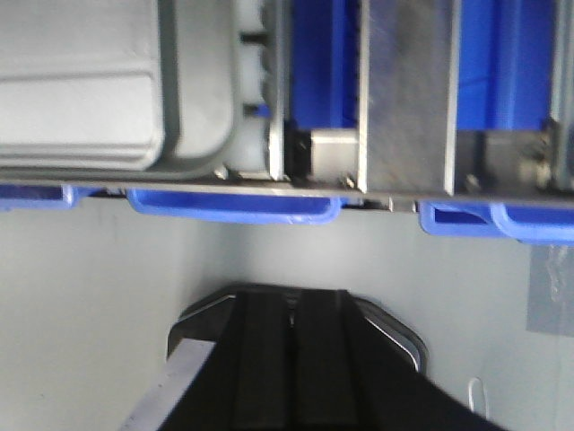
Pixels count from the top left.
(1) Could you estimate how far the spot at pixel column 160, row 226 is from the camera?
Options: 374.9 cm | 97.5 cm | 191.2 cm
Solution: 97.5 cm
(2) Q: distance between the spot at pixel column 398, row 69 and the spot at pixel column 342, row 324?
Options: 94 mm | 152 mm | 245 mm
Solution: 152 mm
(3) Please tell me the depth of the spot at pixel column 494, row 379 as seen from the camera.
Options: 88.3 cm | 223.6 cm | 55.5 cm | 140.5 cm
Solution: 88.3 cm
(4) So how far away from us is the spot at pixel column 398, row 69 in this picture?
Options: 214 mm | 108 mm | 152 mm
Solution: 214 mm
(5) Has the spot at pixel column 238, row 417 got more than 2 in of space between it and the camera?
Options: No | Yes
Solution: Yes
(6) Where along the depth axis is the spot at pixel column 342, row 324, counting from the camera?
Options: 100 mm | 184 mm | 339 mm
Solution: 100 mm
